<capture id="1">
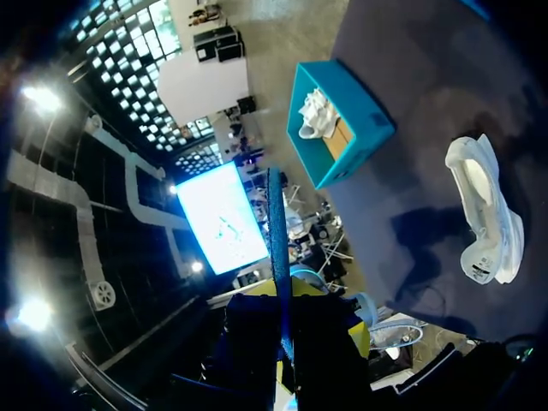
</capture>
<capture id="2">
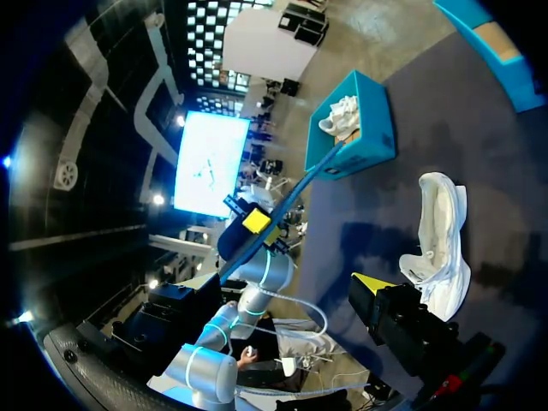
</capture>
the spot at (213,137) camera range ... 5 ft
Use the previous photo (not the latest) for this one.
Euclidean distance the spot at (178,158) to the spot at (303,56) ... 21 ft
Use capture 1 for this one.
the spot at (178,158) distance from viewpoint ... 20 ft
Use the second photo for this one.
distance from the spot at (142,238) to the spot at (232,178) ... 17 ft
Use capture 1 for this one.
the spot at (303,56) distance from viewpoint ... 5 ft
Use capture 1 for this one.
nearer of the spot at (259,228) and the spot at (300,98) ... the spot at (300,98)
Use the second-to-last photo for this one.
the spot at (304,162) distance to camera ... 2 ft
